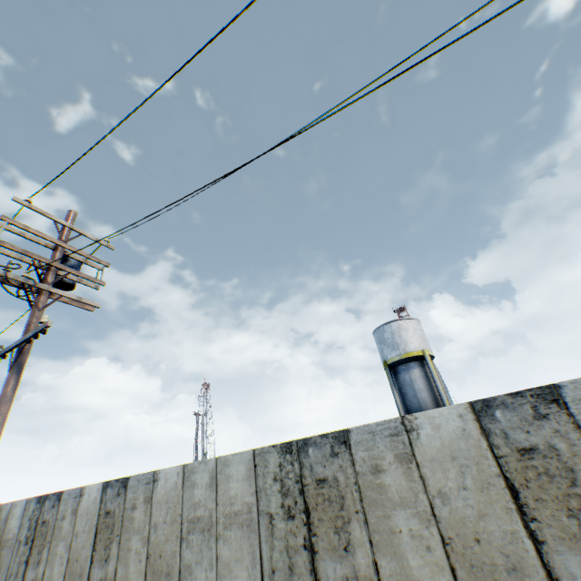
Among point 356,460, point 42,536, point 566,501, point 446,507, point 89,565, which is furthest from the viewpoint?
point 42,536

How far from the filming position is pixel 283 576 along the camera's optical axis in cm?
570

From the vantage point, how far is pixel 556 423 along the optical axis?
15.0ft

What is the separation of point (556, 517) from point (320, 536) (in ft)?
12.7

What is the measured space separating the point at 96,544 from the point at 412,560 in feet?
29.8

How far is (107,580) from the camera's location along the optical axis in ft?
25.7

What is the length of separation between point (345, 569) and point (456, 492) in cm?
246

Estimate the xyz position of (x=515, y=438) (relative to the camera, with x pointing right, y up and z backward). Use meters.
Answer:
(3.67, -2.41, -4.74)

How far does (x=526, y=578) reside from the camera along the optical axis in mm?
4113

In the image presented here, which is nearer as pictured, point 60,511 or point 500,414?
point 500,414

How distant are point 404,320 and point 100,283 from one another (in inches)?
865

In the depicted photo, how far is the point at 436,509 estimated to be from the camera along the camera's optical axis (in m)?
4.90

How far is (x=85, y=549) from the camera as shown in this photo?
28.5ft

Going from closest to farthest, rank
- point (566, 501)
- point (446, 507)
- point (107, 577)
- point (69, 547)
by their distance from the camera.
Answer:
point (566, 501) < point (446, 507) < point (107, 577) < point (69, 547)

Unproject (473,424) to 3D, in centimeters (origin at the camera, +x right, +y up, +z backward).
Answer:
(321, -235, -509)

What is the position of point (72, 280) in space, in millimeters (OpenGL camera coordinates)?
(-5522, 264, -7348)

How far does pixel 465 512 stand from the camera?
470cm

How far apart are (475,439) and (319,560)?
369 centimetres

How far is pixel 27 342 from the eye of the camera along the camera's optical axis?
5520 millimetres

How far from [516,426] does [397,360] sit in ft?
62.3

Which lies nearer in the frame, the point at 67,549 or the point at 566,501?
the point at 566,501

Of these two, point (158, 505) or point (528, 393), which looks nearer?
point (528, 393)

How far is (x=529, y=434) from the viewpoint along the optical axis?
4.67 meters
